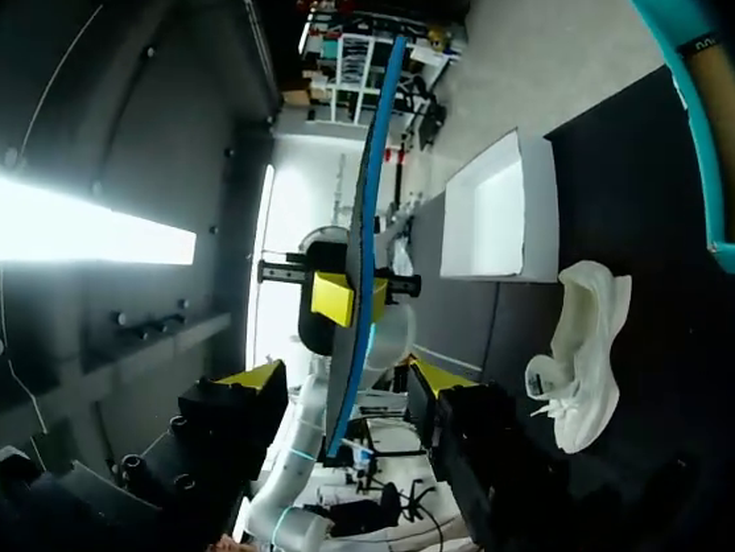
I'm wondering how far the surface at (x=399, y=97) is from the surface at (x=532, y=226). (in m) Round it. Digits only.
4.0

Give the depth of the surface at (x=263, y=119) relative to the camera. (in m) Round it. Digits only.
4.5

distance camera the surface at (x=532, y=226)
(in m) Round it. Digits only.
0.4

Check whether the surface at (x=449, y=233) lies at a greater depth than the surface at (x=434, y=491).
no

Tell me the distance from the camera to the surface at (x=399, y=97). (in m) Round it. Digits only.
3.5

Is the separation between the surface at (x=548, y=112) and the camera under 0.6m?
no

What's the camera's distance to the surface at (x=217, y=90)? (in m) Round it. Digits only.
3.1

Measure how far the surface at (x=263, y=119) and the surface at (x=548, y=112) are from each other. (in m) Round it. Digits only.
4.9

